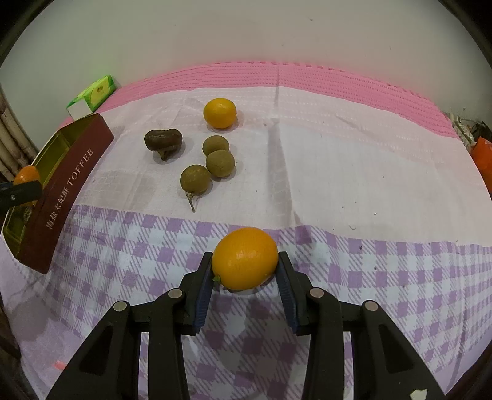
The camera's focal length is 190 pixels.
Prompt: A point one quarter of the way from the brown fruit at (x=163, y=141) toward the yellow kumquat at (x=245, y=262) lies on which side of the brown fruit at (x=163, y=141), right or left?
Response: right

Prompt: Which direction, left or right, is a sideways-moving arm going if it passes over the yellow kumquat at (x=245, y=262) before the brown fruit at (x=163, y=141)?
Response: left

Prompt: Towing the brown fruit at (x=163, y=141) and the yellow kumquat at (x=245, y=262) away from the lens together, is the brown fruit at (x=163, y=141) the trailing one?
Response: no

